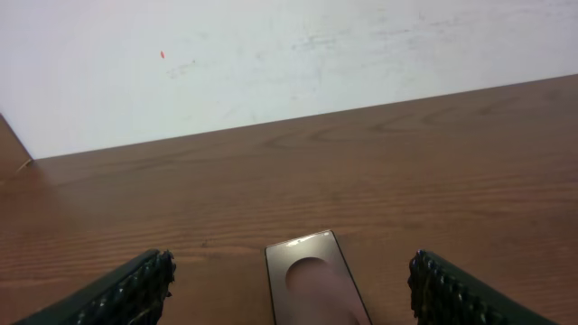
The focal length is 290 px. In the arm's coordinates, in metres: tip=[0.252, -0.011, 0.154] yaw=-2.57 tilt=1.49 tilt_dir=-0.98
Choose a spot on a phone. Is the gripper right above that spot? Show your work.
Phone: at (316, 298)
Going straight down, the gripper lands: below the image
Error right in the image ≈ 0.002 m
Error up in the image ≈ 0.092 m
Image right, in the arm's axes = (cos(yaw), sin(yaw)) = (cos(-2.57), sin(-2.57)) = (-0.841, -0.541)
Image up, in the arm's axes = (-sin(yaw), cos(yaw)) = (0.541, -0.841)
Move = error right · image right + error up · image up = 0.002 · (-0.841, -0.541) + 0.092 · (0.541, -0.841) = (0.048, -0.078) m
New position = tip + move = (0.252, -0.011) + (0.048, -0.078) = (0.300, -0.089) m
Distance to move = √(0.048² + (-0.078)²) = 0.092 m
Lined up (within 0.02 m)? 0.092 ≥ 0.02, so no
